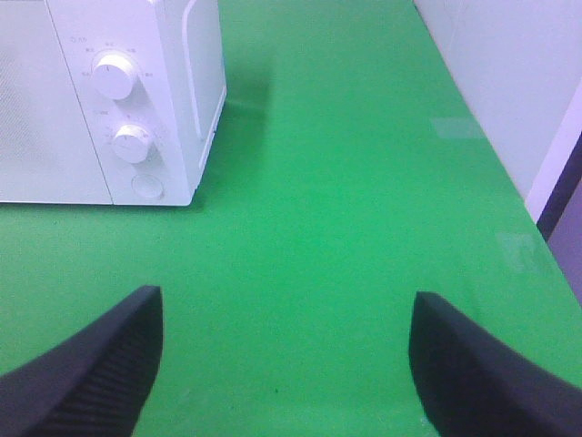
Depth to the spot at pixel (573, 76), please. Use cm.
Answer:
About 50.0 cm.
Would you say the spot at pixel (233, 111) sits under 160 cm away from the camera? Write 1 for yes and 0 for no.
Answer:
1
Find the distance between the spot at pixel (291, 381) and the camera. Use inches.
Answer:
About 15.5 in.
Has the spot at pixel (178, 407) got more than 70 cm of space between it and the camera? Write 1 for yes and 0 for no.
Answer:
0
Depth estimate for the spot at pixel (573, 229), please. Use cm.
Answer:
About 62.8 cm.
